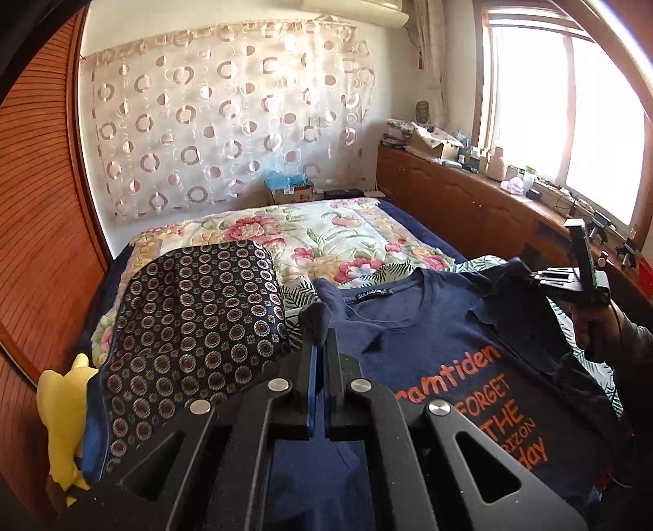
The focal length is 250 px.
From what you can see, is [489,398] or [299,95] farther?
[299,95]

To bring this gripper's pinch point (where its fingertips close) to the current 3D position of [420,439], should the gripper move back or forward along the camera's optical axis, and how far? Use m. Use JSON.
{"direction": "back", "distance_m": 0.072}

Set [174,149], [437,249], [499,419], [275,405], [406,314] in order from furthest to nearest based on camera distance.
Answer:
[174,149]
[437,249]
[406,314]
[499,419]
[275,405]

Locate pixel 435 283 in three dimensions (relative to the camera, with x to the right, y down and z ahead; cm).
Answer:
(18.0, 1.4, 36.8)

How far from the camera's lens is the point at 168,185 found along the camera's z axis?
1496 mm

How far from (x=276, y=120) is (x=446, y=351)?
5.935 ft

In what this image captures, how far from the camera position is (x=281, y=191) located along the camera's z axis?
1.65 metres

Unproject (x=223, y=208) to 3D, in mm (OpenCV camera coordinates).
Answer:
(-734, -502, 1759)

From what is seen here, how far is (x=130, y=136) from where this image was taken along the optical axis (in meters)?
1.16

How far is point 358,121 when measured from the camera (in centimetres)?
171.8

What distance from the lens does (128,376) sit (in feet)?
0.49

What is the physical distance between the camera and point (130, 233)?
1551 mm

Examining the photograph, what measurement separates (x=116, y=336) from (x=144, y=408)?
0.09m

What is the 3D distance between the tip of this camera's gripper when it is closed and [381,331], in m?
0.18

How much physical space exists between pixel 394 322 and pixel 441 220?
4.880ft

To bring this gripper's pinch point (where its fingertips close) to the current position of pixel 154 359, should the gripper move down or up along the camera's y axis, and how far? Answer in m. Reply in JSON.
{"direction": "down", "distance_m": 0.035}

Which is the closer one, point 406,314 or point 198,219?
point 406,314

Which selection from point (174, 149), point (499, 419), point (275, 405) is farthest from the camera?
point (174, 149)

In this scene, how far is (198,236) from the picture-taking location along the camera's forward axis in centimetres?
101.3

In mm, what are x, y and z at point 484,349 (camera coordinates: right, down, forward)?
(210, 96, 264)

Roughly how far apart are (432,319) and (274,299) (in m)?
0.21

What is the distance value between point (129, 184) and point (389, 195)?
207.0 cm

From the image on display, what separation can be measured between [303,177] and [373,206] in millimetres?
696

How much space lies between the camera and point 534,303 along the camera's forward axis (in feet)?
0.88

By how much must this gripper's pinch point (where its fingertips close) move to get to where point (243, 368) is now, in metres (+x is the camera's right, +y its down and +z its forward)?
(-0.061, 0.039, 0.052)

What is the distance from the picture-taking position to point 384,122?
179.7 centimetres

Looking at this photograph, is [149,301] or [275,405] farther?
[149,301]
